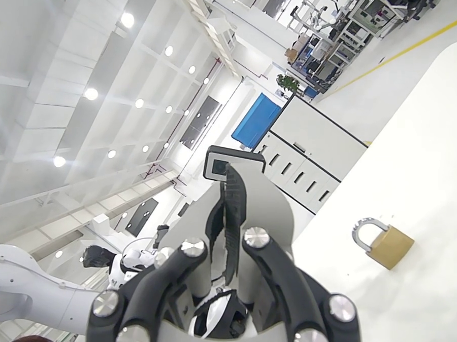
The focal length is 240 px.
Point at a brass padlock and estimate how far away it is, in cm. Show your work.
Position in the image: (391, 245)
Endpoints: (369, 256), (389, 226)
Size in the image = √((389 - 369)² + (256 - 226)²) = 36 px
True size ≈ 4.0 cm
Depth = focal length × true size / size in the image = 240 × 4.0 / 36 = 26.7 cm
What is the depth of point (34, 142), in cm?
346.0
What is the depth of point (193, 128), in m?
6.440
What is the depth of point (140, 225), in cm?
615.6
